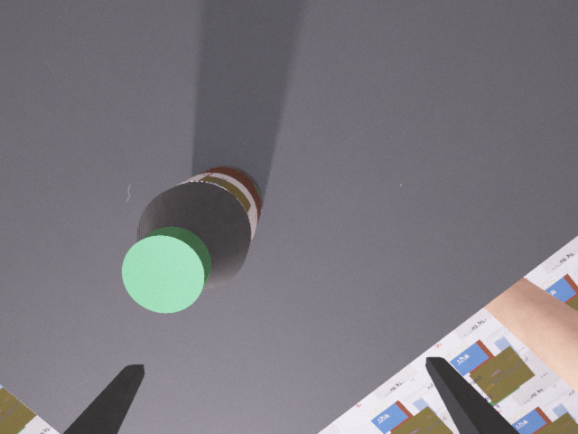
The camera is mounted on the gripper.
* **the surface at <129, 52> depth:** 26.3 cm
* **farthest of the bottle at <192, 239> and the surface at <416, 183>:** the surface at <416, 183>
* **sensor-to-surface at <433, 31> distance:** 26.0 cm
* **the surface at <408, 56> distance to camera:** 26.4 cm
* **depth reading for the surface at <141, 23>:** 25.9 cm
